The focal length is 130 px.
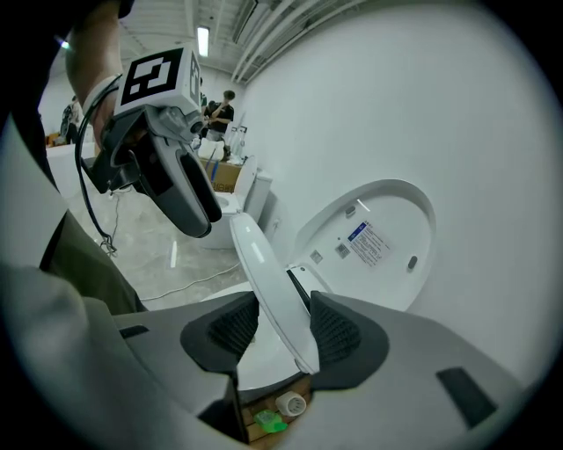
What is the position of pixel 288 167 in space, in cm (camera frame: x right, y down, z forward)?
(2.8, -43.7, 94.4)

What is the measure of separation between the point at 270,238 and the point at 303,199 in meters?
0.460

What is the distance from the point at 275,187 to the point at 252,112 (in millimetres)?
1881

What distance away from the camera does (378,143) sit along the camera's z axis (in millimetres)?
429

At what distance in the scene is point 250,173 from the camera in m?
0.950

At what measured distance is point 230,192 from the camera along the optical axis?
128.4 centimetres

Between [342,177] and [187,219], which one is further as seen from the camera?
[342,177]

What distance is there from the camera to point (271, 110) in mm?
1290

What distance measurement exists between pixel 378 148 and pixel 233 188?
124.6 cm

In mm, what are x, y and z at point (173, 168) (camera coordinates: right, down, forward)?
(-98, -51, 93)

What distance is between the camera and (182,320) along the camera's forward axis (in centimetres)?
5.0

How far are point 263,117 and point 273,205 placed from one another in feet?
4.307

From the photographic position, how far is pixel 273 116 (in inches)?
48.32

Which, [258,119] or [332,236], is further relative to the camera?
[258,119]

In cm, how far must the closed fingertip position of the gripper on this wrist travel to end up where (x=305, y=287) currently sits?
43.0

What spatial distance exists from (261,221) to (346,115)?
3.338 feet

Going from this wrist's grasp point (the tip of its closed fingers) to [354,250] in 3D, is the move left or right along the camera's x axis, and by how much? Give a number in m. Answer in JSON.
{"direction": "right", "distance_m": 0.252}

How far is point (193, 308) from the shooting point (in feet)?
0.205

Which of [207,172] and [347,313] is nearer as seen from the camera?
[347,313]

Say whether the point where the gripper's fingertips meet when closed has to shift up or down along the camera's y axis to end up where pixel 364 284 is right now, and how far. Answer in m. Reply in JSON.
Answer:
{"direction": "down", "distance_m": 0.138}

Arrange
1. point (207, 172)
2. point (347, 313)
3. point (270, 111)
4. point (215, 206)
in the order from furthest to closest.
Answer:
point (270, 111)
point (207, 172)
point (215, 206)
point (347, 313)

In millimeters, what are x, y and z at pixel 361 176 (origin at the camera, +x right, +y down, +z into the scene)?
(326, -211, 497)

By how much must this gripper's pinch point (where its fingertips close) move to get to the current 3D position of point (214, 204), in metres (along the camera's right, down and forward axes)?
(-0.090, -0.083, 0.064)

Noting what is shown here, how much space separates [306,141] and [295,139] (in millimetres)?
150

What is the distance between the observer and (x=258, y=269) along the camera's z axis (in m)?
0.106

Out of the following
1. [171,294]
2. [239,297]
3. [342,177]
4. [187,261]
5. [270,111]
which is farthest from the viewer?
[270,111]

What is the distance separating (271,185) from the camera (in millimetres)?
1131
